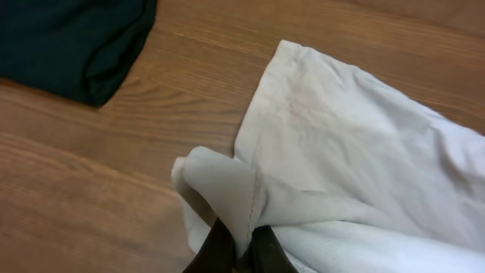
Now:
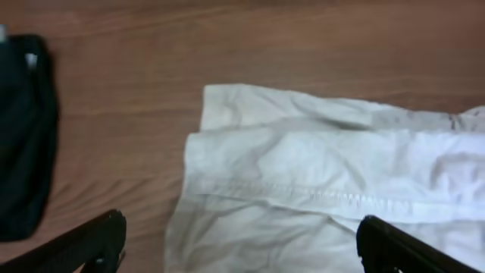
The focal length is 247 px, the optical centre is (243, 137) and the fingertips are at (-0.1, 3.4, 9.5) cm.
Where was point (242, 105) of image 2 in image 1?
[310, 64]
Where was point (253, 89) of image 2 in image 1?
[322, 55]
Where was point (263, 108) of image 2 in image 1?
[327, 72]
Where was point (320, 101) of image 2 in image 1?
[380, 82]
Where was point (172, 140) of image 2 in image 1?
[237, 76]
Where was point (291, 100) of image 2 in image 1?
[354, 73]
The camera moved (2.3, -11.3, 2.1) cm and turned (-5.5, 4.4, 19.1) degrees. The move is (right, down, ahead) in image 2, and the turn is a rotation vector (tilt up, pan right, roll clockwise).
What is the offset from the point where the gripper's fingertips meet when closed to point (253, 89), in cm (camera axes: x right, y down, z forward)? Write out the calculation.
Same point in image 1: (322, 55)
Lens distortion: small
With the camera's turn undone = (322, 55) rotated by (5.5, -4.4, -19.1) degrees = (269, 11)
Parallax in y = 11 - 89 = -78 px
Pixels from centre = 11 - 137 = -126 px
Depth = (focal length * move down - pixels from centre * move ahead) / parallax = (247 * (-11.3) - (-126) * 2.1) / (-78) = (-2791.1 - (-264.6)) / (-78) = -2526.5 / (-78) = 32.4 cm
Right of the camera = (x - centre x) * depth / focal length = (253 - 243) * 32.4 / 247 = 1.3 cm
Down from the camera = (y - centre y) * depth / focal length = (89 - 137) * 32.4 / 247 = -6.3 cm
Offset = (right, down, depth) - fingertips = (1.3, -6.3, 32.4) - (-0.1, 3.4, 9.5) = (1.4, -9.7, 22.9) cm
Between the fingers? no
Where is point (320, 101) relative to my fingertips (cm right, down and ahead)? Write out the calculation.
Same point in image 1: (380, 82)
Lens distortion: small
With the camera's turn undone = (380, 82) rotated by (5.5, -4.4, -19.1) degrees = (332, 20)
Parallax in y = 20 - 101 = -81 px
Pixels from centre = 20 - 137 = -117 px
Depth = (focal length * move down - pixels from centre * move ahead) / parallax = (247 * (-11.3) - (-117) * 2.1) / (-81) = (-2791.1 - (-245.7)) / (-81) = -2545.4 / (-81) = 31.4 cm
Right of the camera = (x - centre x) * depth / focal length = (320 - 243) * 31.4 / 247 = 9.8 cm
Down from the camera = (y - centre y) * depth / focal length = (101 - 137) * 31.4 / 247 = -4.6 cm
Offset = (right, down, depth) - fingertips = (9.8, -4.6, 31.4) - (-0.1, 3.4, 9.5) = (9.9, -8.0, 21.9) cm
Between the fingers? no
